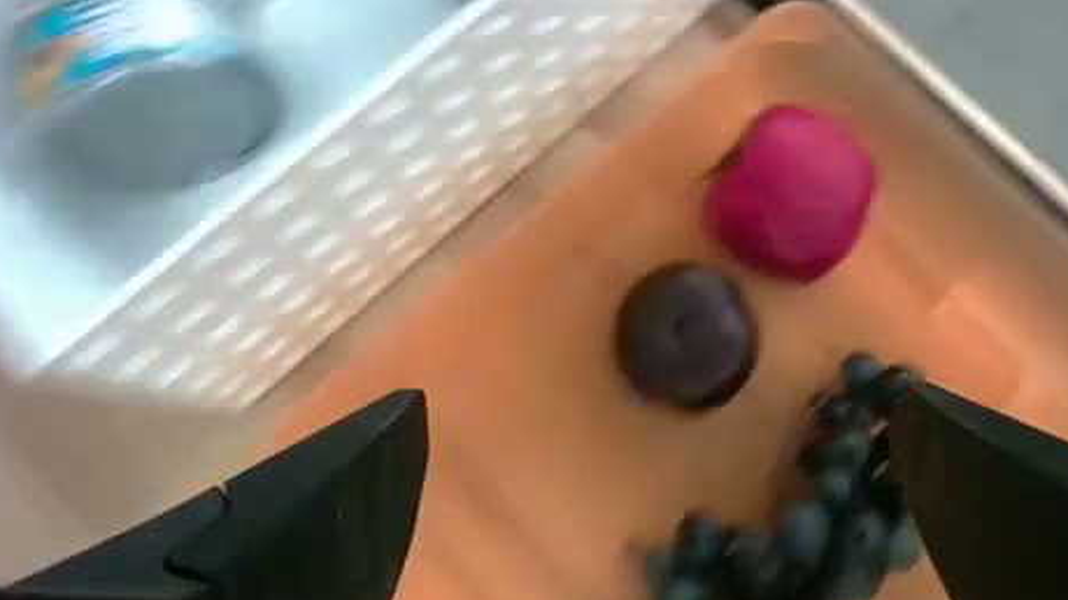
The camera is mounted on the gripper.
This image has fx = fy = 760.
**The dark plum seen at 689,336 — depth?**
It's roughly 10.5 in from the lens.

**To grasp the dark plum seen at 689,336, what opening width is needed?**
The dark plum seen at 689,336: about 2.0 in.

